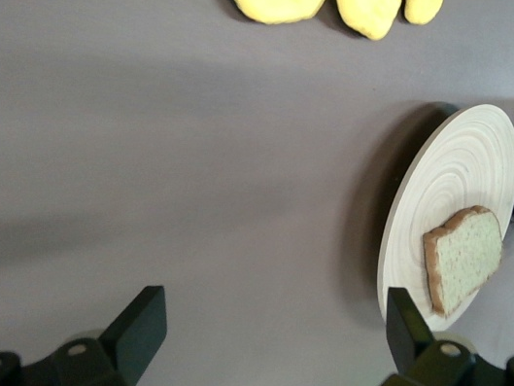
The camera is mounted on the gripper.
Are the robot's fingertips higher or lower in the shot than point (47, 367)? higher
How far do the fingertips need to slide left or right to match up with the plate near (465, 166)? 21.6 cm to the right
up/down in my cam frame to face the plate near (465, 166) up
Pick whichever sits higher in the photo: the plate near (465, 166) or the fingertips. the plate near (465, 166)
